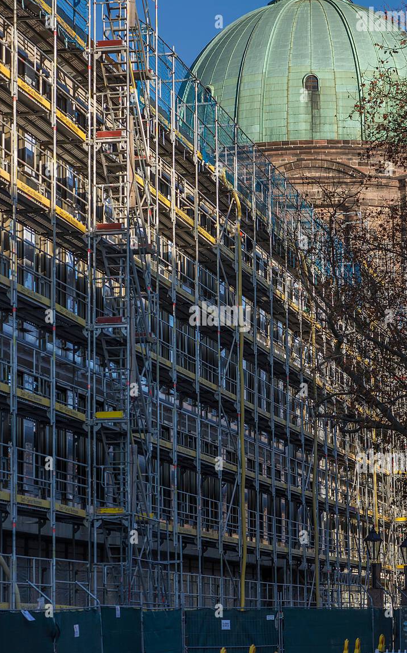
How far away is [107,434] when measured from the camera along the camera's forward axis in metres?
30.1

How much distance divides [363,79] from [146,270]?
38.4 m

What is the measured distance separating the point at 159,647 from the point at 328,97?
5245 cm

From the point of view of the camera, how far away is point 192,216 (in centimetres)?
4150

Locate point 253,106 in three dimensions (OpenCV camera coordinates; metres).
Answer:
(2.79, -12.14, 70.64)

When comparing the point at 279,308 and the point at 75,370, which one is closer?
the point at 75,370

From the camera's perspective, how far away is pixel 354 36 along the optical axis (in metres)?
70.2

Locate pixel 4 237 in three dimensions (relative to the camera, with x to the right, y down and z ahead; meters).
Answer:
(-4.34, -1.95, 27.96)

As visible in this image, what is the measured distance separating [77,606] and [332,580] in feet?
87.0

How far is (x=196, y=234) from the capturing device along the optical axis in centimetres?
3673

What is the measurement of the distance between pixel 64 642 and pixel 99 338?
13745 mm

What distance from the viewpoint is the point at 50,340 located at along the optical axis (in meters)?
29.7

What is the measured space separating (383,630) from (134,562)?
23.5 ft

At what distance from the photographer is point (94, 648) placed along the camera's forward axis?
17.4m

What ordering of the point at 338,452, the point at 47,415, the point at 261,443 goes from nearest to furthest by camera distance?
the point at 47,415 → the point at 261,443 → the point at 338,452

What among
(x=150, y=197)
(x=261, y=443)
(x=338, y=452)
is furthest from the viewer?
(x=338, y=452)

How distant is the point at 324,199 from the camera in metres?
31.1

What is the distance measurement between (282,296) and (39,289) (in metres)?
19.0

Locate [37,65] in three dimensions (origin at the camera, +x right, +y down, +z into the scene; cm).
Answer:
(-391, -614, 3021)

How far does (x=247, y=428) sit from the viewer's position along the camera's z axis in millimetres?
43256

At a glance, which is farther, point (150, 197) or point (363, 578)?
point (363, 578)

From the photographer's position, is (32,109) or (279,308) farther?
(279,308)

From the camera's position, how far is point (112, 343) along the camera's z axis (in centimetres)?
3112
